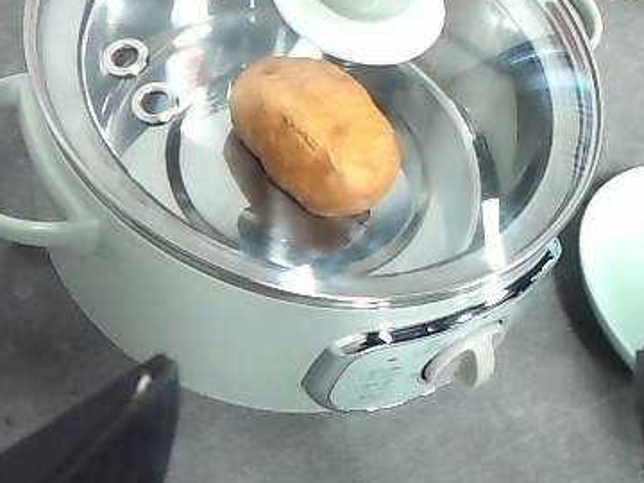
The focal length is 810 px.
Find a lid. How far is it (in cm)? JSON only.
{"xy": [151, 8], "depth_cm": 38.3}
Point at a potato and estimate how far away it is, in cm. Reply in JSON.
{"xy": [310, 122], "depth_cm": 37.0}
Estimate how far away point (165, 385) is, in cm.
11.8
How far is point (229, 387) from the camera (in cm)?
34.8
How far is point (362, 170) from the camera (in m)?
0.370
